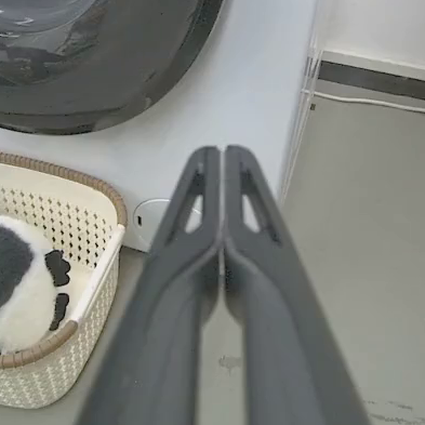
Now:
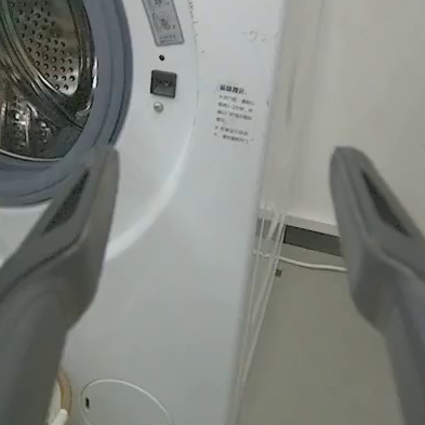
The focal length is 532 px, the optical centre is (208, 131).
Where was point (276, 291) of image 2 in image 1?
[310, 125]
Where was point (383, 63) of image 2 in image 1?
out of view
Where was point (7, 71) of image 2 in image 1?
out of view
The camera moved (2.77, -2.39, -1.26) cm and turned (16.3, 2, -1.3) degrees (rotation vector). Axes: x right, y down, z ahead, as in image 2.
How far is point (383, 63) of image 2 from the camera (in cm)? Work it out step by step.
Same point in image 1: out of view, so can't triangulate
Depth ≈ 90.1 cm
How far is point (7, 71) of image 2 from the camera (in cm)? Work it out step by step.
Same point in image 1: out of view, so can't triangulate
Depth ≈ 78.6 cm
